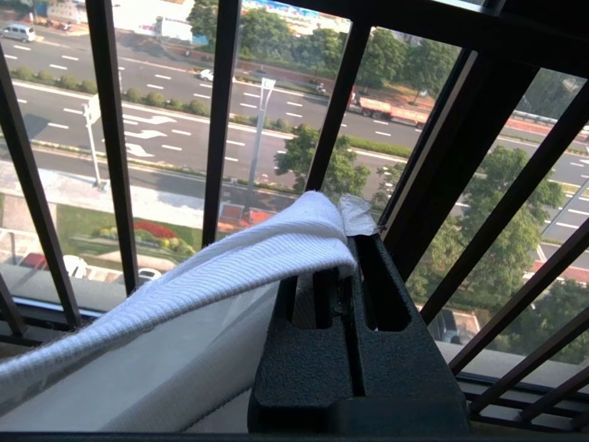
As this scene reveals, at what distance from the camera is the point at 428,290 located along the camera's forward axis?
618mm

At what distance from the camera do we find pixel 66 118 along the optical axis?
436mm

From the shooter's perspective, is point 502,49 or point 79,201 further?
point 79,201

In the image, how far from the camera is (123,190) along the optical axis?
473 millimetres

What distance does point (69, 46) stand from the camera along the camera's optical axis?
384mm

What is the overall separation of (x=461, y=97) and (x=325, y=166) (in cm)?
15.5

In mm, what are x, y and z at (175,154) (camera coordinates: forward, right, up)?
(454, -138, 75)

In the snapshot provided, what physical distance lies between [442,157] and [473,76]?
0.09 m

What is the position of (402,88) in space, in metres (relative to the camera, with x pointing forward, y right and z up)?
(0.405, 0.110, 0.135)

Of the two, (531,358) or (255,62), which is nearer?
(255,62)

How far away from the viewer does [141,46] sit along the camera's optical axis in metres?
0.37

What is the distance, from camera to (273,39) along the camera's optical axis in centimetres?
36.2

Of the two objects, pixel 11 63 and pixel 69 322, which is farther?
pixel 69 322

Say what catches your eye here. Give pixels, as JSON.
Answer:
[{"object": "ribbed collar", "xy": [246, 258]}]

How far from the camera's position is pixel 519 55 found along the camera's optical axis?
344mm

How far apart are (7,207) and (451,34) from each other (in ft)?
1.91

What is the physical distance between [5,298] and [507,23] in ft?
2.59

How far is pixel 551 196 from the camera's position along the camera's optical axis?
476mm
